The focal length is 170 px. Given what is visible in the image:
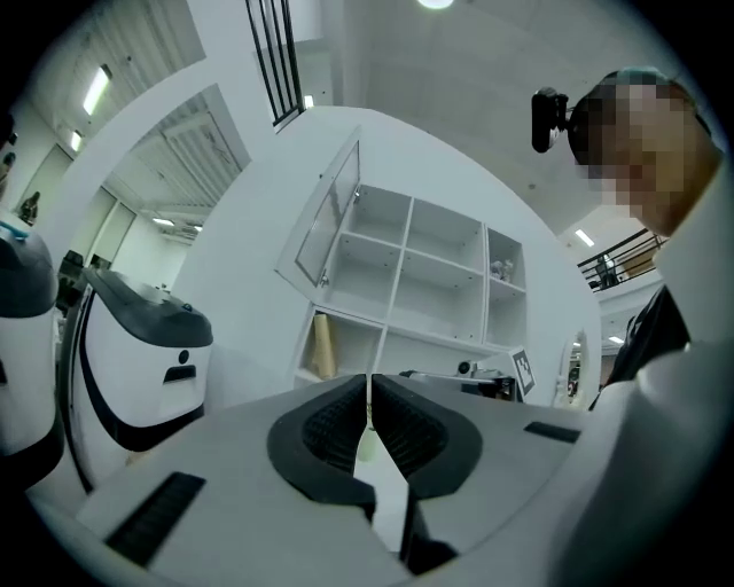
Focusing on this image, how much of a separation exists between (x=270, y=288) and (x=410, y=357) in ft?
2.751

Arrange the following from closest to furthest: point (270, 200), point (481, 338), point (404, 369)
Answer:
point (481, 338)
point (404, 369)
point (270, 200)

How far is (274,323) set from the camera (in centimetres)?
84.2

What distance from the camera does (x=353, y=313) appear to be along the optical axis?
2.069ft

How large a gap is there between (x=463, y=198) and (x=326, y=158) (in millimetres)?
1178

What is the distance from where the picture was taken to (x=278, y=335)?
82.6 cm

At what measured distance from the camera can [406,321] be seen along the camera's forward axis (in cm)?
87.8

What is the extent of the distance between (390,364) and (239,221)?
1346 mm

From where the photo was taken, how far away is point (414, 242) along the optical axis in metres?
1.004

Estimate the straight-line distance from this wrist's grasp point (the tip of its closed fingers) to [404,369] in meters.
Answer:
0.794

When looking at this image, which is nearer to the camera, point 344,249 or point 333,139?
point 344,249

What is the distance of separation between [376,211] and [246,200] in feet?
3.315

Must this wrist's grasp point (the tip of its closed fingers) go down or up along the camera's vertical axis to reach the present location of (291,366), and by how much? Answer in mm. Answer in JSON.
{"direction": "down", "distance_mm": 217}

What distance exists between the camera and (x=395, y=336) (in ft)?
2.789

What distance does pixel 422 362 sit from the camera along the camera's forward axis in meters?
0.822

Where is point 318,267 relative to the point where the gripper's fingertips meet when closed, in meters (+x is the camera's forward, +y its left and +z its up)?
(0.463, 0.175, 0.136)

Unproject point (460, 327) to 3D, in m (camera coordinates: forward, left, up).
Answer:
(0.795, -0.465, -0.178)

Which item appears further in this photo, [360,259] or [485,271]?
[360,259]

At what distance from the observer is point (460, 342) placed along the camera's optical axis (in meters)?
0.619

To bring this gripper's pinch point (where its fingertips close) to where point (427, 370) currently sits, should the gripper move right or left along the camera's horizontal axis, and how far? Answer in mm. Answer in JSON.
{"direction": "right", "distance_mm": 297}

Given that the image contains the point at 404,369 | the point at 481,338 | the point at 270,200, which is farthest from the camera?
the point at 270,200

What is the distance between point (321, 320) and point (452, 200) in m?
1.282

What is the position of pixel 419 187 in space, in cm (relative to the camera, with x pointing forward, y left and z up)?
(117.4, -39.5, 79.7)

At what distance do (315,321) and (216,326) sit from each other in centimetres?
73.1

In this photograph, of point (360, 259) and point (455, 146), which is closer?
point (360, 259)

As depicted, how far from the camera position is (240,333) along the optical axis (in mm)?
815

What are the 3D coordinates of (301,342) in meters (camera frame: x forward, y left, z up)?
(0.589, 0.239, -0.182)
